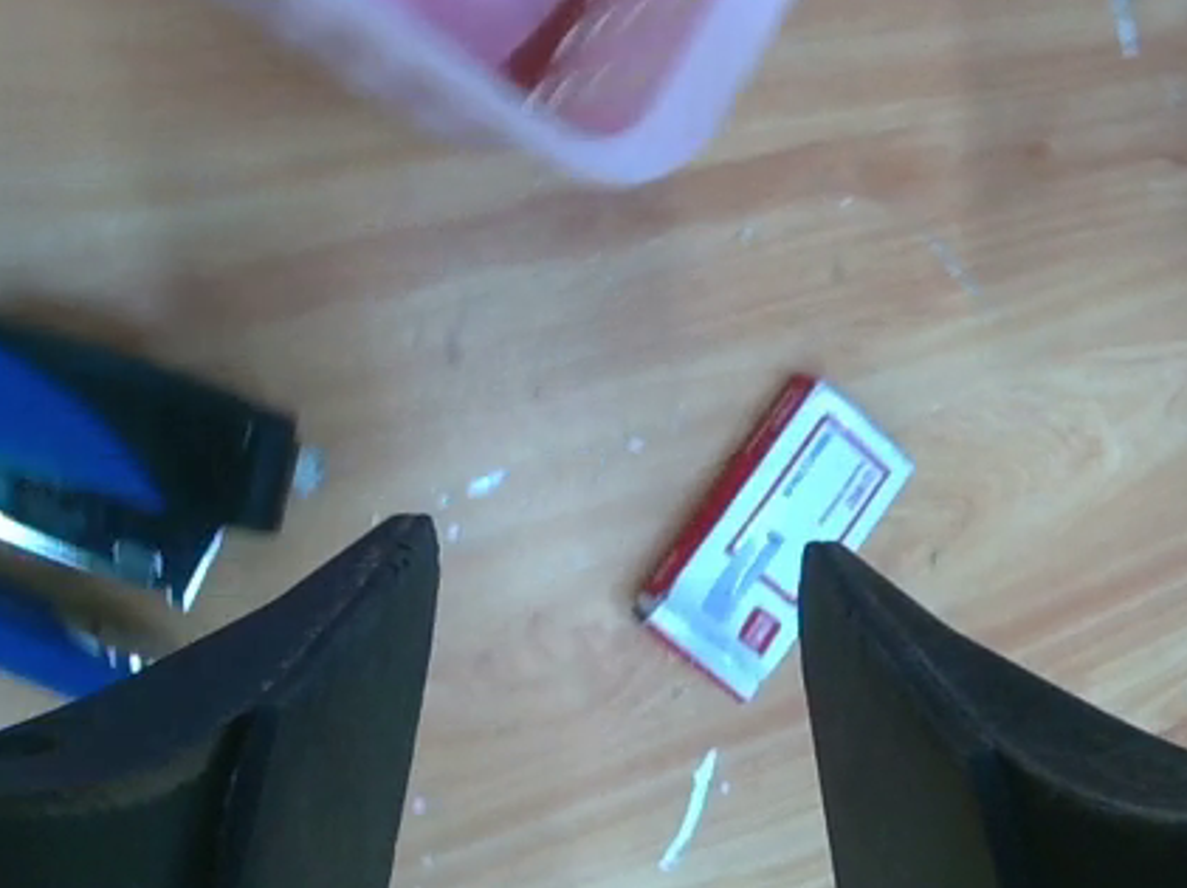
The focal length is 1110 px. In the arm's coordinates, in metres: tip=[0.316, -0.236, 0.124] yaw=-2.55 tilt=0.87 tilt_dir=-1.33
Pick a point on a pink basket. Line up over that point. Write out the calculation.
Pink basket: at (630, 77)
Spot straight below the gripper: (440, 463)
Offset right in the image ≈ 0.015 m
Offset up in the image ≈ 0.072 m
Image right, in the arm's axes = (cos(yaw), sin(yaw)) = (cos(-2.55), sin(-2.55)) = (-0.830, -0.558)
Image up, in the arm's axes = (-sin(yaw), cos(yaw)) = (0.558, -0.830)
Move = offset right * image right + offset up * image up = 0.015 * (-0.830, -0.558) + 0.072 * (0.558, -0.830) = (0.028, -0.068) m
Goal = tip + move = (0.316, -0.236) + (0.028, -0.068) = (0.344, -0.304) m
Distance to move = sqrt(0.028^2 + (-0.068)^2) = 0.074 m
Lined up already (within 0.02 m)? 0.074 >= 0.02, so no
